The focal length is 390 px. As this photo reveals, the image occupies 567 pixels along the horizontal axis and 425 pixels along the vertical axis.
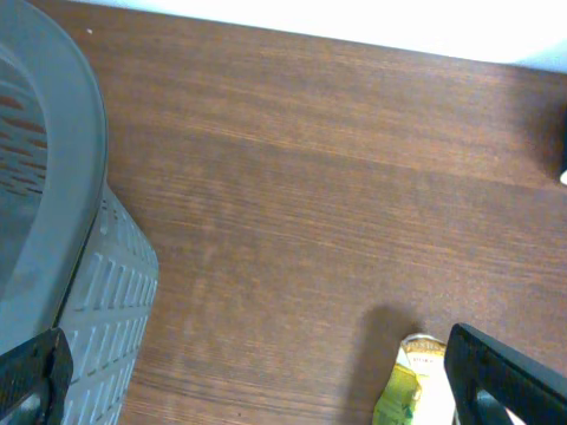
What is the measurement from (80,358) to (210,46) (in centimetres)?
38.3

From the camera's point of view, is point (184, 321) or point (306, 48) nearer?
point (184, 321)

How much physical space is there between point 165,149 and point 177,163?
22mm

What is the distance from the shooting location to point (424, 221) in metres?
0.413

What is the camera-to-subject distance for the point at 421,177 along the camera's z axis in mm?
425

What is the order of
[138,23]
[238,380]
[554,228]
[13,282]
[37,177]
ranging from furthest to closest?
[138,23], [554,228], [238,380], [37,177], [13,282]

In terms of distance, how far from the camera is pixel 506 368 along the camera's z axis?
0.076m

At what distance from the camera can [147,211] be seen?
15.80 inches

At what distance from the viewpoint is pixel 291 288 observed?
0.388 metres

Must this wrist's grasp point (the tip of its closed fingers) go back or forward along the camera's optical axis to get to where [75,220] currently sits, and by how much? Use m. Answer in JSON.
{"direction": "forward", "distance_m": 0.026}

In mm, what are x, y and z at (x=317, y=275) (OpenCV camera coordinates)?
(33, 64, 393)

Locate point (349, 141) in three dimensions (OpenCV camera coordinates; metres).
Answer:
(0.072, -0.080, 0.433)

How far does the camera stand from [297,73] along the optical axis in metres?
0.452

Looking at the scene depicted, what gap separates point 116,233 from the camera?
217mm

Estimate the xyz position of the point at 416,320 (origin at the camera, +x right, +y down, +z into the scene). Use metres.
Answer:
(0.131, 0.107, 0.386)

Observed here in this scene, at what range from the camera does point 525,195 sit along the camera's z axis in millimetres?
425

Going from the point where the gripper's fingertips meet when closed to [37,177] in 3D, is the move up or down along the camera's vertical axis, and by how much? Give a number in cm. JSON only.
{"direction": "up", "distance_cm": 6.4}

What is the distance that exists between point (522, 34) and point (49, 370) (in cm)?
51.9

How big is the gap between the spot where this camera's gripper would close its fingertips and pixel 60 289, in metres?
0.068

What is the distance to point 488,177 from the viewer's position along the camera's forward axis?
0.429m

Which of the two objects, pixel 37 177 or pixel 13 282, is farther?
pixel 37 177

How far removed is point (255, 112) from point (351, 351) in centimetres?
27.4

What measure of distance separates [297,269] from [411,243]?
0.402 ft

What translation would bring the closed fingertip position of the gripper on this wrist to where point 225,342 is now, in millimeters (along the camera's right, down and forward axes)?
(-51, 94, 276)

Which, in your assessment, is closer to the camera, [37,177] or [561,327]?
[37,177]

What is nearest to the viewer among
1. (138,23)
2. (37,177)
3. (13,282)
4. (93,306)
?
(13,282)

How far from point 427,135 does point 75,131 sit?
0.392 metres
